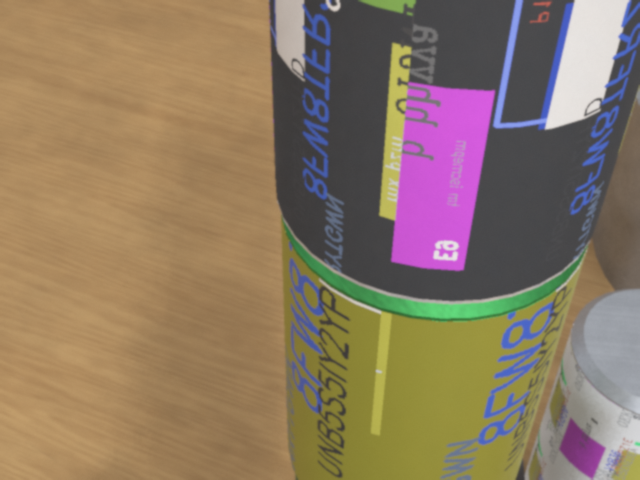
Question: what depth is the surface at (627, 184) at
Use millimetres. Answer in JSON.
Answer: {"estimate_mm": 497}

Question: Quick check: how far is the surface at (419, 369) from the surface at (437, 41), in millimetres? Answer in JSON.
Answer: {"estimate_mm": 87}

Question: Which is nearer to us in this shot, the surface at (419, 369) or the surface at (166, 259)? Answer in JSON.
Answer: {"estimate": "surface at (419, 369)"}

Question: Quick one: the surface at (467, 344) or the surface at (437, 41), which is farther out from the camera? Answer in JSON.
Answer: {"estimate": "surface at (467, 344)"}

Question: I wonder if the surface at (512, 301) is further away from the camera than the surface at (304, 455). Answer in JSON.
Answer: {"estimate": false}

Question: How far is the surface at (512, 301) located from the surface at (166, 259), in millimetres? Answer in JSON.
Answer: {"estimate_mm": 383}

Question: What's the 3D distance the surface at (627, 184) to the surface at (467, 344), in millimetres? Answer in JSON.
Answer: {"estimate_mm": 337}

